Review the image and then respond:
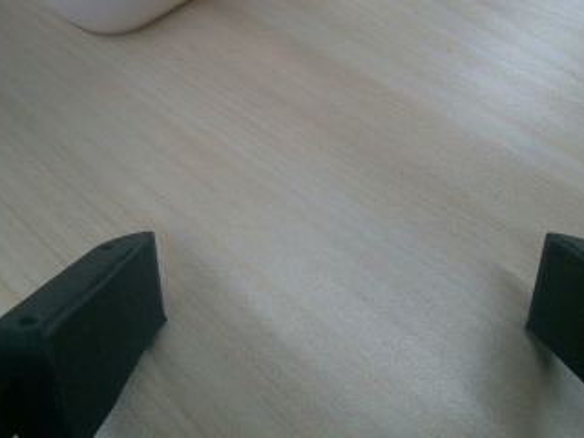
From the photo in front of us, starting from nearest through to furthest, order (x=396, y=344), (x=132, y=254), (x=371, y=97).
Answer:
(x=132, y=254), (x=396, y=344), (x=371, y=97)

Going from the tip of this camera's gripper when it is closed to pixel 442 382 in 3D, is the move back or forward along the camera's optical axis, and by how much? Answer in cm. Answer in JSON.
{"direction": "back", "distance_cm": 2.1}

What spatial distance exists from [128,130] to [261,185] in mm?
48

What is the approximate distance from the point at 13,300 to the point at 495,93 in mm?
157

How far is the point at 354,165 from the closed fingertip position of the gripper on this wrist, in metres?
0.025

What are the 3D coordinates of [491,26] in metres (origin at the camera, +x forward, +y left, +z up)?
(0.147, -0.076, 0.074)

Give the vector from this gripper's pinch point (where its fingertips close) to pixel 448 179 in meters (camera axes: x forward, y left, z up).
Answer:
(0.005, -0.033, 0.018)

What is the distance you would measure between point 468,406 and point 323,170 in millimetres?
72

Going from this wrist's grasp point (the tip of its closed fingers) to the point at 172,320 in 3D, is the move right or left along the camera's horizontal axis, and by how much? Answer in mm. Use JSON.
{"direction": "left", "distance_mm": 43}

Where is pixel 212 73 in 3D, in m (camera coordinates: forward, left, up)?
(0.140, 0.028, 0.051)

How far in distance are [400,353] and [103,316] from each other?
0.066 meters

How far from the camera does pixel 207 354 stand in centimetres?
9.6

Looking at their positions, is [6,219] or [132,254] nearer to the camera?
[132,254]

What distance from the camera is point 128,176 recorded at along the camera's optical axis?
4.76 inches

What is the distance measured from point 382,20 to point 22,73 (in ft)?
0.433

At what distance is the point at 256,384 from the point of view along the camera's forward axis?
0.093m

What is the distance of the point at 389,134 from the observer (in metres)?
0.125

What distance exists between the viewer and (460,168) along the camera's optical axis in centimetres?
11.8

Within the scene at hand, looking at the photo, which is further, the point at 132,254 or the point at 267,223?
the point at 267,223

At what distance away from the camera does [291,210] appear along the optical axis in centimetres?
11.4

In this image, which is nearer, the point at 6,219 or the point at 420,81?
the point at 6,219

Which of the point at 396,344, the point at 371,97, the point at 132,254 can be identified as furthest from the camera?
the point at 371,97

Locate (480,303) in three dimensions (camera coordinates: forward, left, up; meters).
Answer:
(0.099, -0.048, -0.022)

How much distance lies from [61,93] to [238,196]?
0.075m

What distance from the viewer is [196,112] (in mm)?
132

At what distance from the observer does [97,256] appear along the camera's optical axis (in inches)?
2.87

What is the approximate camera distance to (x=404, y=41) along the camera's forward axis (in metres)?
0.145
